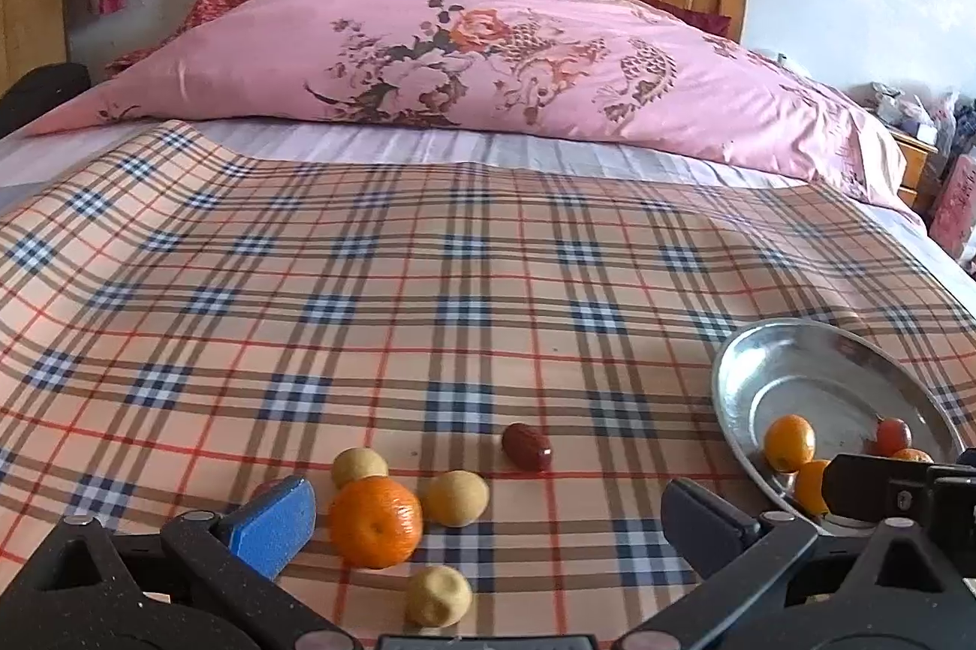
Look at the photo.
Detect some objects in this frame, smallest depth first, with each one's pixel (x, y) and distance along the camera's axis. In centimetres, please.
1. round beige longan: [438, 596]; 21.4 cm
2. orange fruit: [375, 522]; 23.2 cm
3. round beige longan: [457, 498]; 25.7 cm
4. round beige longan: [350, 464]; 26.6 cm
5. orange fruit: [808, 482]; 27.6 cm
6. dark red date: [528, 449]; 29.0 cm
7. orange fruit: [789, 443]; 29.4 cm
8. round metal bowl: [828, 375]; 37.5 cm
9. wooden nightstand: [916, 153]; 165.3 cm

